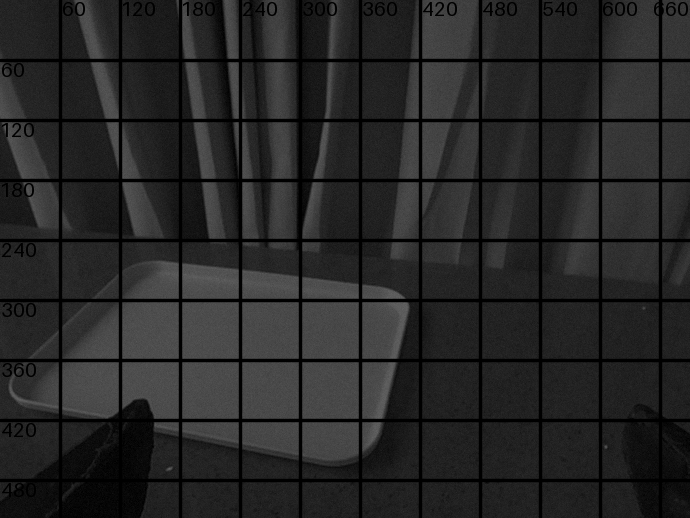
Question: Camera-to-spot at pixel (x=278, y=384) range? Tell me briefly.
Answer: Depth: 45.9 cm.

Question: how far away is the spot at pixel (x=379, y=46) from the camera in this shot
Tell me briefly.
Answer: Maybe 53.9 cm.

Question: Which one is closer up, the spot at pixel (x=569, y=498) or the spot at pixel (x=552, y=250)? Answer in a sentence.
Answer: The spot at pixel (x=569, y=498) sits closer.

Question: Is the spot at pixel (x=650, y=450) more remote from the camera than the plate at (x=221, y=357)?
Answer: No

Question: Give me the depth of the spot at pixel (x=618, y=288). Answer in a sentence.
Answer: That's 58.8 cm.

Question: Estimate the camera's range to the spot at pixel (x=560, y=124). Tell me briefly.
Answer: Approximately 55.1 cm.

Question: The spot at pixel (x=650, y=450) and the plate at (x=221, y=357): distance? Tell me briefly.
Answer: About 43.4 cm.

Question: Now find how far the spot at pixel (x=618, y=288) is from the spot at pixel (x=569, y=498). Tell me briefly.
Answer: Around 29.2 cm.

